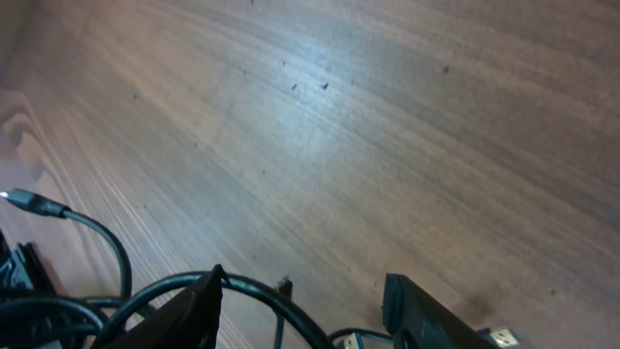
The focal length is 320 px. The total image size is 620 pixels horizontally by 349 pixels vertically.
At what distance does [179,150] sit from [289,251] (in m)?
0.205

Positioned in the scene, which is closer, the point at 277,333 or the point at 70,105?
the point at 277,333

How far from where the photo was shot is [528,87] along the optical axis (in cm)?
24.0

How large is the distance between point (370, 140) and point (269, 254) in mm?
155

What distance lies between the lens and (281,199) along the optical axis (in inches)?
12.97

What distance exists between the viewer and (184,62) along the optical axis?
42.6cm

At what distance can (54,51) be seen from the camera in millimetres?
603

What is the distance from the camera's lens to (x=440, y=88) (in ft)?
0.886

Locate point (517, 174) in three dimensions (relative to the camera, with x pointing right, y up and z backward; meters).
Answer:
(0.160, -0.001, -0.237)

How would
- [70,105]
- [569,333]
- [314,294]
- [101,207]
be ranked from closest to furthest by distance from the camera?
[569,333] < [314,294] < [101,207] < [70,105]

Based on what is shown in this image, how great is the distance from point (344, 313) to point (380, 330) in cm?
3.4

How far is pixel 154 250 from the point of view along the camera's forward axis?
0.409m

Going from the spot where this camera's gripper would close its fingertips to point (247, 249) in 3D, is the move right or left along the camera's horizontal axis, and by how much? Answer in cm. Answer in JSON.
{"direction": "left", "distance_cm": 6.4}

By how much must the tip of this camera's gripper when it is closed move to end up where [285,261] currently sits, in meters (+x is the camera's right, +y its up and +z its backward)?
(-0.022, -0.054, -0.224)

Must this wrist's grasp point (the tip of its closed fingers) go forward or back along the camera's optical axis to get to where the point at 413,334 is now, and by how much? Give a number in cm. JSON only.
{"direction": "back", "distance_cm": 1.9}

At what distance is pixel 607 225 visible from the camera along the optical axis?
210mm

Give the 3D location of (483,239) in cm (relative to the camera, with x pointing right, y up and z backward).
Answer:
(13.7, -5.1, -24.2)

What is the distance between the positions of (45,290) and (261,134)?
0.459 m

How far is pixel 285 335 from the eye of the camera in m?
0.309

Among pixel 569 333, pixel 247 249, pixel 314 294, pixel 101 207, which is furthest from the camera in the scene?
pixel 101 207

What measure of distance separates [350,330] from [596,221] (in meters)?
0.202

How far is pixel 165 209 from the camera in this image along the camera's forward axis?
408 mm

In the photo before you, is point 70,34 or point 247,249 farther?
point 70,34

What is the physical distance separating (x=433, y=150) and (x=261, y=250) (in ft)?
0.648

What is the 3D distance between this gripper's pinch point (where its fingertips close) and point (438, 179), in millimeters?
203

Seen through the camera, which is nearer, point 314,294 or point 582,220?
point 582,220

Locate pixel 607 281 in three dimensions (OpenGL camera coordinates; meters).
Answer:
(0.200, -0.071, -0.207)
